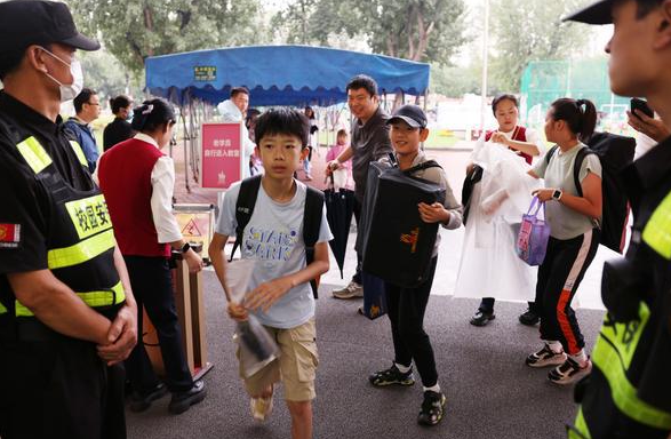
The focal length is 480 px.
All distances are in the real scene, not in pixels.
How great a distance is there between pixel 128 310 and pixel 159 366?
169 centimetres

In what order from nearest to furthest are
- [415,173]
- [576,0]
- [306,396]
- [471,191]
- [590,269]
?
[306,396] < [415,173] < [471,191] < [590,269] < [576,0]

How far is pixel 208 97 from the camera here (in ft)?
37.5

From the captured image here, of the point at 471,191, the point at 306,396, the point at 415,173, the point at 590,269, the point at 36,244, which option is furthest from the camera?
the point at 590,269

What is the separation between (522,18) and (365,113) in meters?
25.8

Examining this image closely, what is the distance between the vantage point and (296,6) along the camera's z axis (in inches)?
807

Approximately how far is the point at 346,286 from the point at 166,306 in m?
2.38

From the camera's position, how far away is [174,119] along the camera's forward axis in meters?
2.79

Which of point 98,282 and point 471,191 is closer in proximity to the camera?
point 98,282

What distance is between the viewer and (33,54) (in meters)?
1.43

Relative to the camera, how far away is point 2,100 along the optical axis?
1413 mm

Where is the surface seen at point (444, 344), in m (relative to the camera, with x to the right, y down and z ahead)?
(0.83, 0.96, 3.72)

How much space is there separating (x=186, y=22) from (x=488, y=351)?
51.5 feet

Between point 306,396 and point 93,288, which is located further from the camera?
point 306,396

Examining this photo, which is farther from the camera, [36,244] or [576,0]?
[576,0]

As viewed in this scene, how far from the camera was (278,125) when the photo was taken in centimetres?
206

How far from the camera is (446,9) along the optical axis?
1727cm

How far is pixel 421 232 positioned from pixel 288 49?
5.68 meters

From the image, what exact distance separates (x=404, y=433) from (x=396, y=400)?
327 millimetres

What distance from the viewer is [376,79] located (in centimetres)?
743

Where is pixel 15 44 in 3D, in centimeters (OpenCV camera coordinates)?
(-94, -51, 140)

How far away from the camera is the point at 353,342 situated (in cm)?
375

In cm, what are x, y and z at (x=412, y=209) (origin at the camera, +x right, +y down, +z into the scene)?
(39, -5, 249)
